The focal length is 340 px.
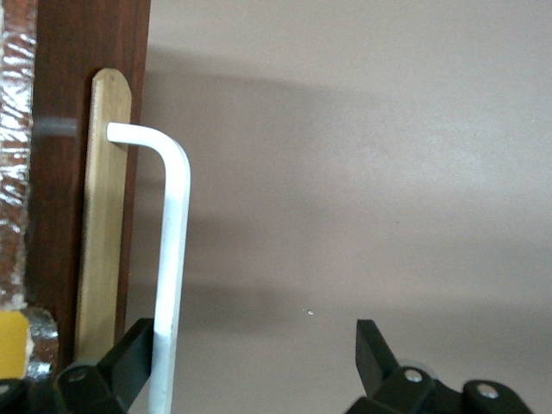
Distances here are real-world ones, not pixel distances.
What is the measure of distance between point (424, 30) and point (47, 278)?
30.5 centimetres

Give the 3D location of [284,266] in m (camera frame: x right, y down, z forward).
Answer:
(0.005, 0.047, 0.285)

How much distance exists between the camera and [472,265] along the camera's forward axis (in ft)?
0.93

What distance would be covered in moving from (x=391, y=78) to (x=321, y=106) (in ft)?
0.20

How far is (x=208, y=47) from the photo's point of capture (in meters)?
0.27

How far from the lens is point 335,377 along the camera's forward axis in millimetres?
291

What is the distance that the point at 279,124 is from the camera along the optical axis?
27.7cm

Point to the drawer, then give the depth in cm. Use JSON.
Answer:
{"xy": [102, 216], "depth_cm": 13.6}

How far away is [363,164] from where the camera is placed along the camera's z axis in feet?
0.91

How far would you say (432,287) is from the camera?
285mm

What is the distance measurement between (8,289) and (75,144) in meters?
0.05

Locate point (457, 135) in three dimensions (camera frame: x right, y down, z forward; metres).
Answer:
(0.149, -0.062, 0.276)

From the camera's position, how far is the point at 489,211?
0.28m

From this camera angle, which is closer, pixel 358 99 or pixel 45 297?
pixel 45 297

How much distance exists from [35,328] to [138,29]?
139 mm

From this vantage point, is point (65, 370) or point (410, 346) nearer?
point (65, 370)

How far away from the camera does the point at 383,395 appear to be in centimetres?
9.7
